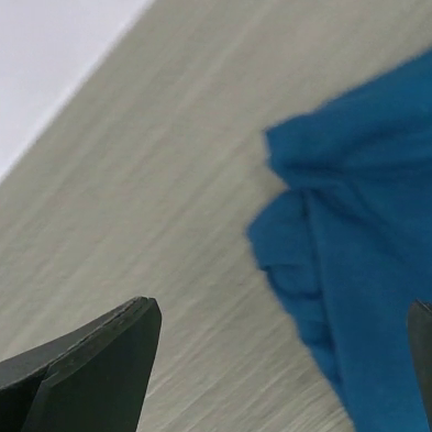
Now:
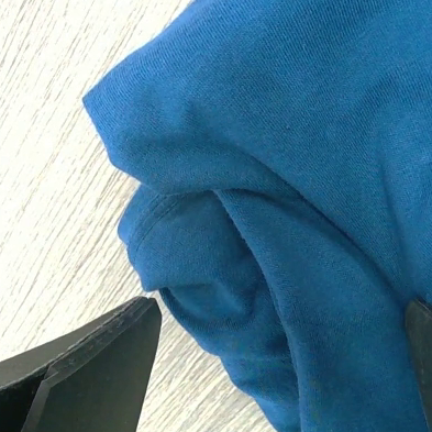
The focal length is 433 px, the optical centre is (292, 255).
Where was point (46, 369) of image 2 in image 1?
on the gripper
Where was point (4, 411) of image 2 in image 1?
on the gripper
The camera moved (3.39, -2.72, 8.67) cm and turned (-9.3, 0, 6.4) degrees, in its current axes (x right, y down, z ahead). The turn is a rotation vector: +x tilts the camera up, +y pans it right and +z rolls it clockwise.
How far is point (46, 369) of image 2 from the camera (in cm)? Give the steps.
Same point in image 1: it moves with the camera, so can't triangulate
Estimated depth ≈ 8.4 cm
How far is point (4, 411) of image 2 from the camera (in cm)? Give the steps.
Same point in image 1: it moves with the camera, so can't triangulate
Estimated depth ≈ 6.8 cm
